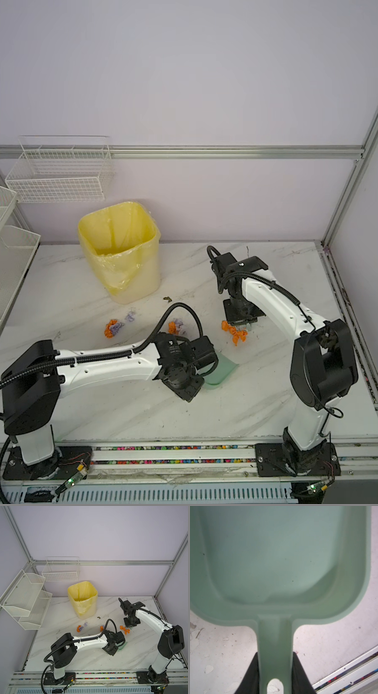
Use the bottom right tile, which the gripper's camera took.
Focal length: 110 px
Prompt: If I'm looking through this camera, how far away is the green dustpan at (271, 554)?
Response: 9.8 centimeters

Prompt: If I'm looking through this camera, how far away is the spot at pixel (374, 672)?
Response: 18.3 centimeters

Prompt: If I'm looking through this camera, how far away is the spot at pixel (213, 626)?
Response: 12.7 centimeters

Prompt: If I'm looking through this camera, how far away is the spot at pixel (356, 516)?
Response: 9.0 centimeters

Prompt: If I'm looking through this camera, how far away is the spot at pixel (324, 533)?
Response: 10.0 centimeters

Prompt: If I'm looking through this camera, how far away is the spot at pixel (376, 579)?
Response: 13.0 centimeters

